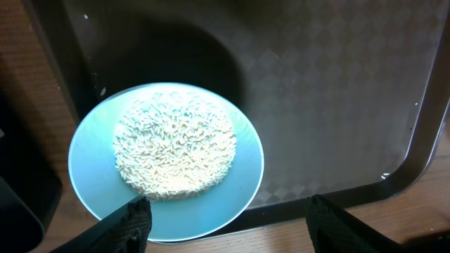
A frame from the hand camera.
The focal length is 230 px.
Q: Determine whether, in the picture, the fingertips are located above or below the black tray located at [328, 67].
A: Below.
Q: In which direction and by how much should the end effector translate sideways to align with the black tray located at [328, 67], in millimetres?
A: 82 millimeters to the right.
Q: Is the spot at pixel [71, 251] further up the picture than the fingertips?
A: No.
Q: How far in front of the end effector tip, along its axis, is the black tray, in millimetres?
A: 113 millimeters.
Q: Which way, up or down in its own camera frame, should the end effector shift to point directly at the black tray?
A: Up.
